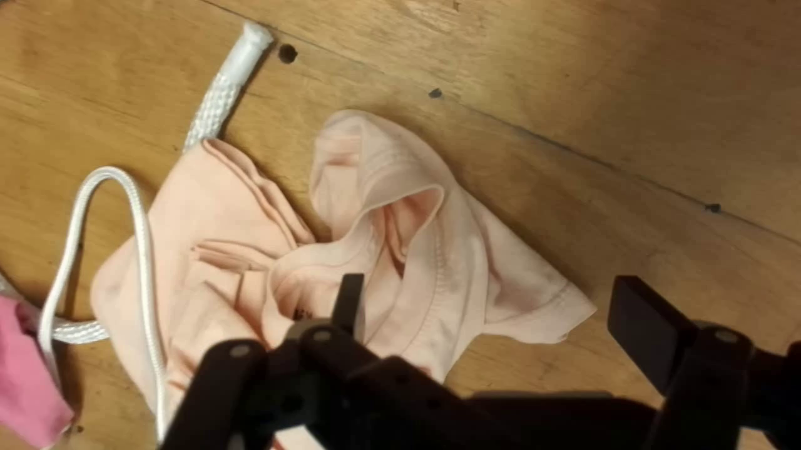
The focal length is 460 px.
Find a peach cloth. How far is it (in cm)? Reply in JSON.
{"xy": [460, 283], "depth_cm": 21.8}
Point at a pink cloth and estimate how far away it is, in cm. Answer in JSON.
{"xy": [34, 410], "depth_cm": 30.8}
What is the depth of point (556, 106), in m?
0.22
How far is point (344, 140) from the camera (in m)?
0.20
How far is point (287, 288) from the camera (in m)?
0.23
